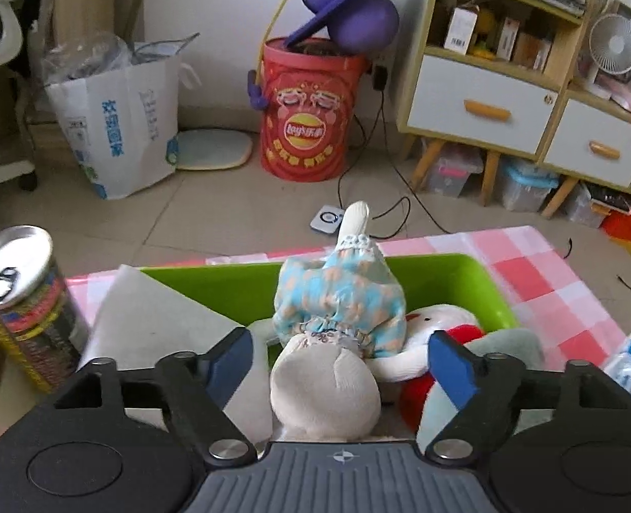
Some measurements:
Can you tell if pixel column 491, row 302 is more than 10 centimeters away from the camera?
Yes.
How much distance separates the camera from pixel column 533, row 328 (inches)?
11.9
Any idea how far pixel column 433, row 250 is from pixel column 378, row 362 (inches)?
8.3
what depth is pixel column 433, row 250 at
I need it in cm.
36.8
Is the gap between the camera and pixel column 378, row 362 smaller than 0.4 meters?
Yes.
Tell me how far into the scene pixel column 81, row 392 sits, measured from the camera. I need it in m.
0.077
